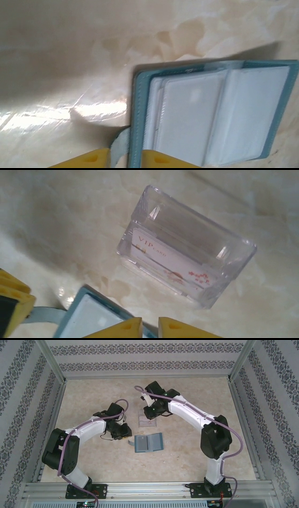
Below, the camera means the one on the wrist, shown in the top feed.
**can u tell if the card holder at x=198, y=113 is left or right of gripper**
right

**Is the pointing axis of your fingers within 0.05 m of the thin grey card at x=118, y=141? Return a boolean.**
true

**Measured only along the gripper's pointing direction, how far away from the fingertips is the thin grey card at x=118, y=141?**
0.044 m

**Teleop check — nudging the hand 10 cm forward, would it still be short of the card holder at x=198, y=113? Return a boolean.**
false

